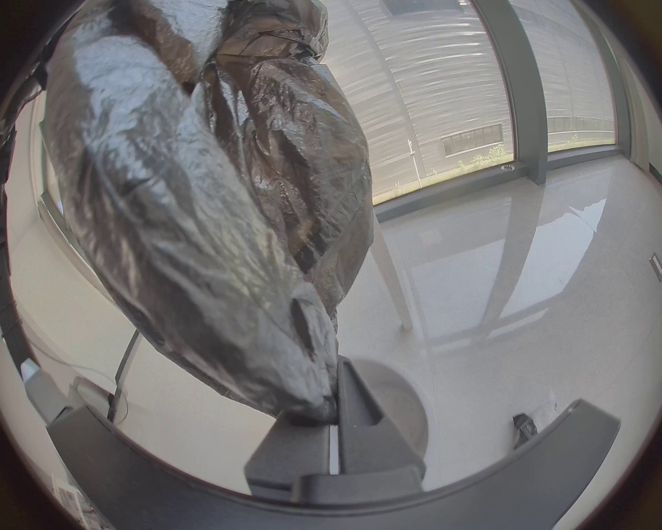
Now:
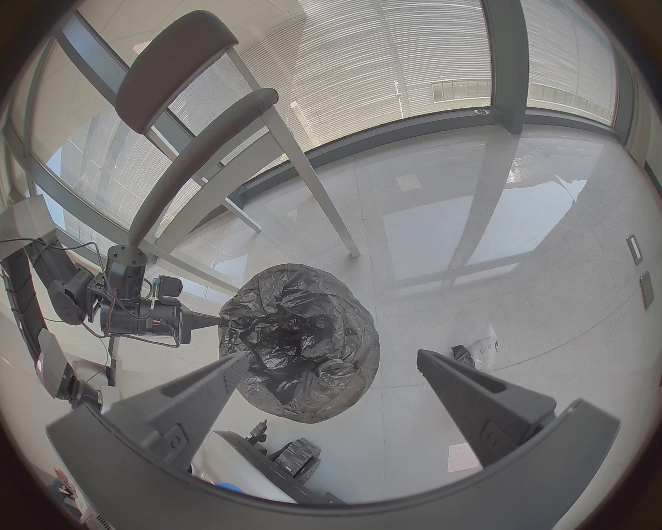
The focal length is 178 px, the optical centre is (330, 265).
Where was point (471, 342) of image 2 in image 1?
[532, 409]
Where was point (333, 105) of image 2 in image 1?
hidden
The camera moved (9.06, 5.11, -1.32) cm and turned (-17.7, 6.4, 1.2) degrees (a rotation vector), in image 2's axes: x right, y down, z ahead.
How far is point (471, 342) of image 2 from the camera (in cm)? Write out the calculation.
Match in image 1: (532, 409)
Lens distortion: too large to triangulate
Depth ≈ 31.1 cm
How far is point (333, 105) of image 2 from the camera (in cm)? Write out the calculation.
Match in image 1: hidden, so can't triangulate
Depth ≈ 60.8 cm
